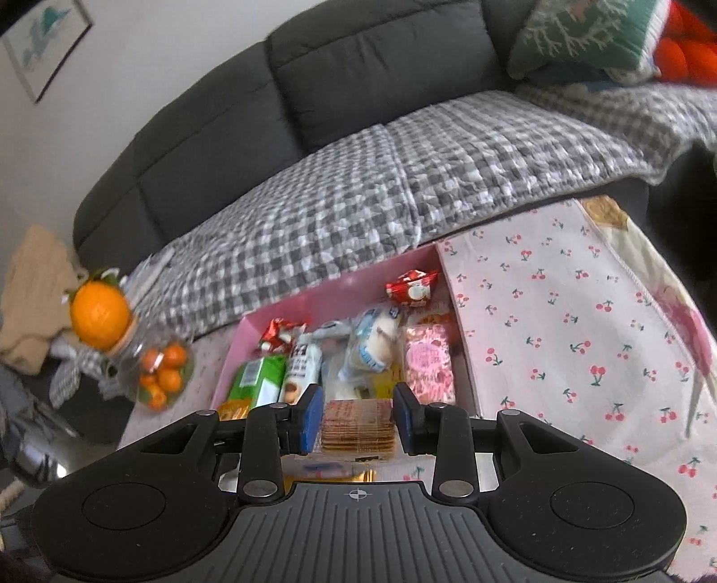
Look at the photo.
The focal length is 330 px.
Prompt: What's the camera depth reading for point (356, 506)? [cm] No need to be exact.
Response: Around 5 cm.

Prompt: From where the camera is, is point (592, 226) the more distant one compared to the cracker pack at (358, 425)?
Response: yes

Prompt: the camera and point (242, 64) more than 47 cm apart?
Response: yes

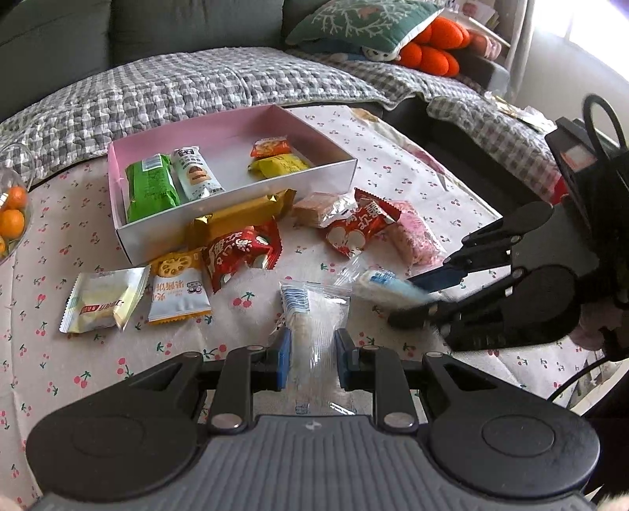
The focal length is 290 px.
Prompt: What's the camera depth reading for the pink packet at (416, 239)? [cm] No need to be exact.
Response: Around 26 cm.

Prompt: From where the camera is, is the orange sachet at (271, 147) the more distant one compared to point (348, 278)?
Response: yes

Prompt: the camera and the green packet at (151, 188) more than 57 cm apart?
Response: no

